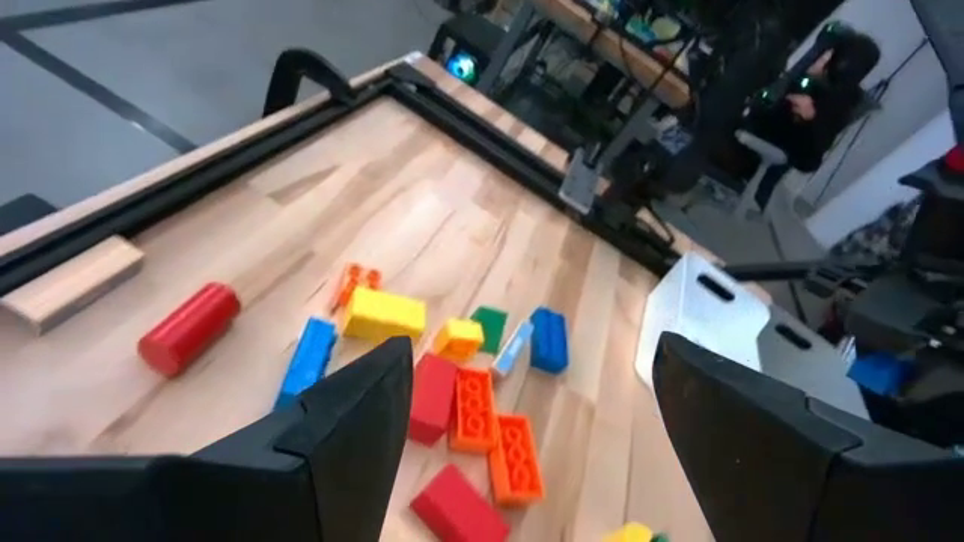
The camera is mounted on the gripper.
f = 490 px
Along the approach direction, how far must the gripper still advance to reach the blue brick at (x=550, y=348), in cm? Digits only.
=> 32.6
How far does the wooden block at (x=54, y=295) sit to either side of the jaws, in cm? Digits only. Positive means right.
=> -27.4
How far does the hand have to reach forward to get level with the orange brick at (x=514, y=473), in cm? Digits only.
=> 19.3
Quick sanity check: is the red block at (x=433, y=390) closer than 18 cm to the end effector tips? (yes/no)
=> no
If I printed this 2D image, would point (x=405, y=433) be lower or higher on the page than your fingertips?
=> lower
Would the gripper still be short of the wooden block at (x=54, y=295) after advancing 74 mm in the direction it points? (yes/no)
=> yes
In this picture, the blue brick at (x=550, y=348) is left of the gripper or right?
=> right
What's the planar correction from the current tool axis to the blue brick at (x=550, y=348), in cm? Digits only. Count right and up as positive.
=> (5.1, -17.3)
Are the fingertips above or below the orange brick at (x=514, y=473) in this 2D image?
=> above
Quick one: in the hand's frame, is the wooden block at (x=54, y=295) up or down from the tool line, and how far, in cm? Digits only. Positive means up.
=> -5.6
